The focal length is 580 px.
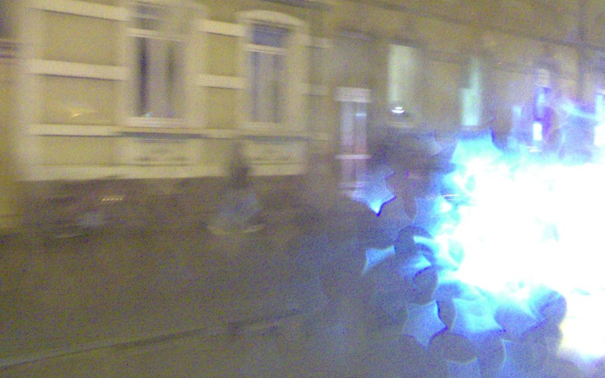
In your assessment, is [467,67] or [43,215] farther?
[467,67]

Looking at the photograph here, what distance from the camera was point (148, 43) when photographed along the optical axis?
396 inches

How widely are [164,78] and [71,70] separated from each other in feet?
7.71

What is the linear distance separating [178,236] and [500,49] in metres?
10.7

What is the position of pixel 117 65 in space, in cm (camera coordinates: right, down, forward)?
(-312, -198, 945)

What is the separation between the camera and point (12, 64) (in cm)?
869

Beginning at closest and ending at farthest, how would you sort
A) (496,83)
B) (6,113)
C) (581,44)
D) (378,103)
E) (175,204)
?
(6,113) → (175,204) → (378,103) → (496,83) → (581,44)

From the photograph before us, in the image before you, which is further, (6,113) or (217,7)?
(217,7)

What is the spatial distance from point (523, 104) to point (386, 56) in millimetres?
5594

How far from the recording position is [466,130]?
1530 centimetres

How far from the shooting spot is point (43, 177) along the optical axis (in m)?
8.84

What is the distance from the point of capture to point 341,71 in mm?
14070

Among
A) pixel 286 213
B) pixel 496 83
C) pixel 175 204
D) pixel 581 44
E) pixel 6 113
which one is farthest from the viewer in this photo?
pixel 581 44

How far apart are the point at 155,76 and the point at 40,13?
221 cm

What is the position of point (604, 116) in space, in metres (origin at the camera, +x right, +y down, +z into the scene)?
(10.26, -2.40, 20.08)

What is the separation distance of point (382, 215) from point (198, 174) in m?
3.74

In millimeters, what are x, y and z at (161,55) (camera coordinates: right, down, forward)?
(-2867, -2594, 11427)

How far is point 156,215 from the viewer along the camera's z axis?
10.1m

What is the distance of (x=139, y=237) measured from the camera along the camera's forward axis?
911cm

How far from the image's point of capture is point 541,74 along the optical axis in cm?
1785

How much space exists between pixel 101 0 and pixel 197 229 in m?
4.06

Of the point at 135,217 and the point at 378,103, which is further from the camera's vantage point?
the point at 378,103

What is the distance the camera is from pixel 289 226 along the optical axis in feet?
33.8
